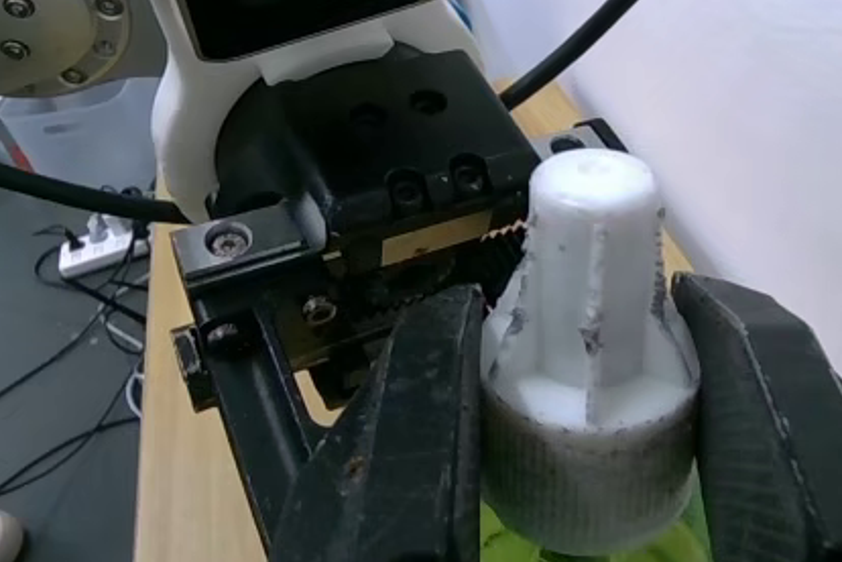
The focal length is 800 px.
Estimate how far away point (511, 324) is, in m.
0.086
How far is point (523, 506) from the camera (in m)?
0.087
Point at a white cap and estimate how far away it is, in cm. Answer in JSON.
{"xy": [590, 361], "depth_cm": 8.1}
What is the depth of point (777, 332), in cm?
7.8
